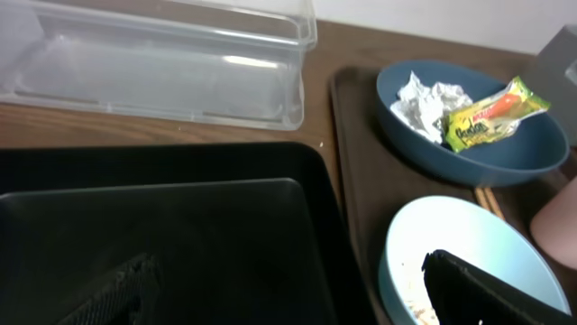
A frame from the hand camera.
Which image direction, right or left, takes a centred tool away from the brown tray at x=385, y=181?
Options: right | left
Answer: left
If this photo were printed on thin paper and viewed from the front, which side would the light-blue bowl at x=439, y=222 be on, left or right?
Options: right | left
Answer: right
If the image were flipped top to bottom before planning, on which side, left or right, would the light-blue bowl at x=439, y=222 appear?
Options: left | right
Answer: right
